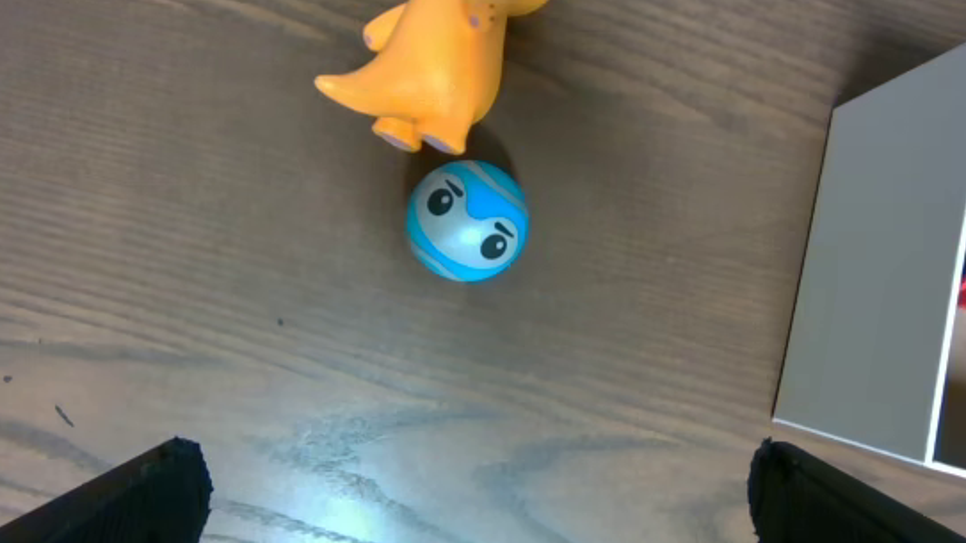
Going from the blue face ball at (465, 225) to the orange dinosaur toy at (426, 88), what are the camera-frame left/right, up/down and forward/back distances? 1.8 cm left, then 6.2 cm up, then 0.6 cm forward
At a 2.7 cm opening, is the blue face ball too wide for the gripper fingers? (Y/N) Y
